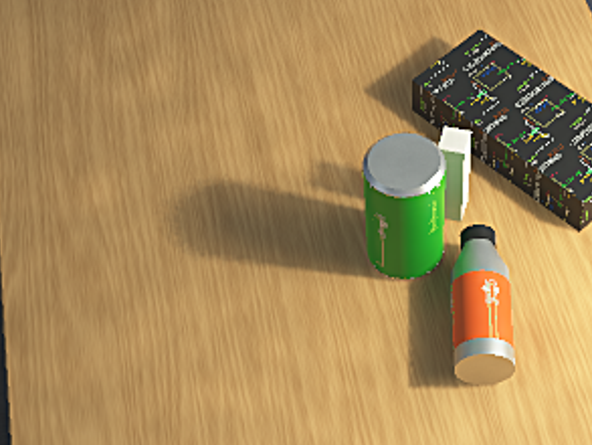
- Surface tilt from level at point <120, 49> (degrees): 0
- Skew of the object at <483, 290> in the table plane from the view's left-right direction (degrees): 88
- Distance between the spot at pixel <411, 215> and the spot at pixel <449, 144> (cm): 7.9
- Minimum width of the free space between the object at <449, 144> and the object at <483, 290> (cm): 3.2
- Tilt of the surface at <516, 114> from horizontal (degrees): 0
